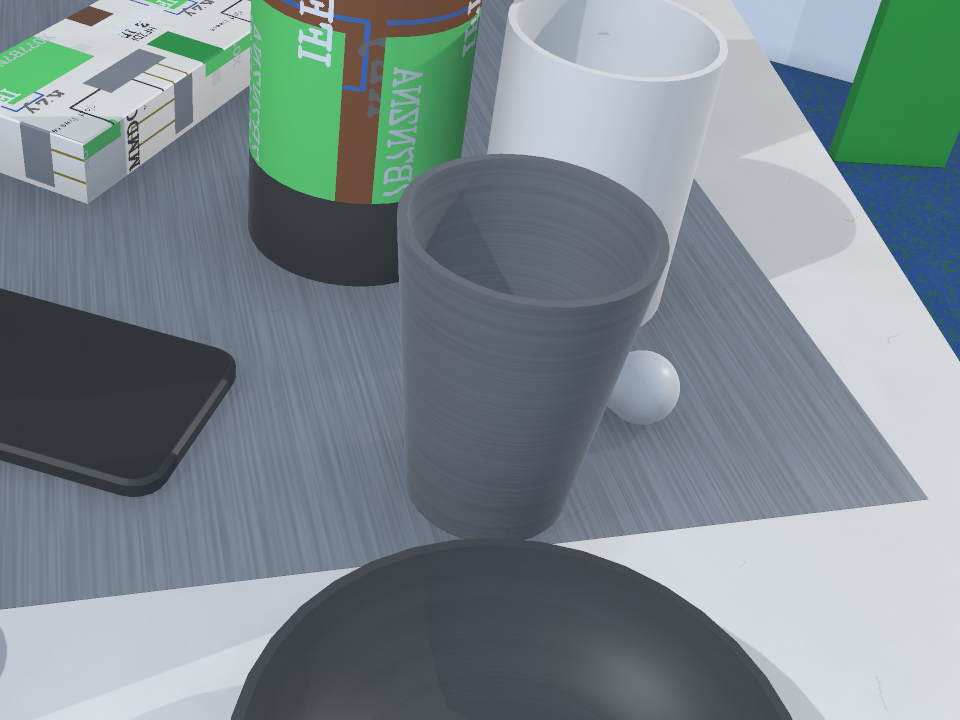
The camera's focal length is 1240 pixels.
**Question:** Hey, which is nearer the camera, the cup at (507, 356) or the bulb at (645, 388)?
**Answer:** cup

**Question:** Can you tell me which is farther away, pixel (874, 522) or pixel (236, 166)?
**Answer:** pixel (236, 166)

**Question:** Estimate how far the cup at (507, 356) lies from the bulb at (645, 388) in the physical scene. Answer in millimetres. Just the number.
**Answer:** 113

**Question:** Which is farther away in this picture, pixel (218, 158) or pixel (404, 425)?
**Answer:** pixel (218, 158)

**Question:** What is the depth value of pixel (837, 342) in millimetres? Just the number.
**Answer:** 524

**Question:** Find the distance between pixel (662, 105) and the camera. Answer in millimetres. Just the number.
**Answer:** 440

**Question:** So how far is pixel (236, 166) from pixel (874, 522) in millimetres? Just the number.
**Answer:** 319

**Question:** I need to know if pixel (397, 423) is closer than 300 mm to the camera.
**Answer:** no

